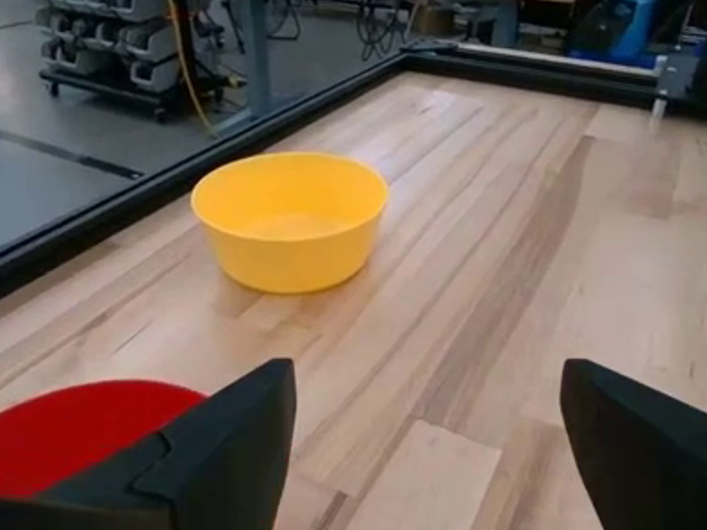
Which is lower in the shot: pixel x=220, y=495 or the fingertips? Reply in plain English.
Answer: Pixel x=220, y=495 is lower in the shot.
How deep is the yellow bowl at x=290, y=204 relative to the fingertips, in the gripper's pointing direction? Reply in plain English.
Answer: Only counting the approach direction, the yellow bowl is forward of the fingertip plane by 319 millimeters.
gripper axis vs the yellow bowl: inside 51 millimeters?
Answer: no
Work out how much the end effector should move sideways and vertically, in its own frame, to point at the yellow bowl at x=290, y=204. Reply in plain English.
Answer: To center the yellow bowl at x=290, y=204 on the tool axis, the gripper moves 76 millimeters left and 30 millimeters down.
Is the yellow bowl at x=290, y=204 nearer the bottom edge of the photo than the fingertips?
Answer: No.
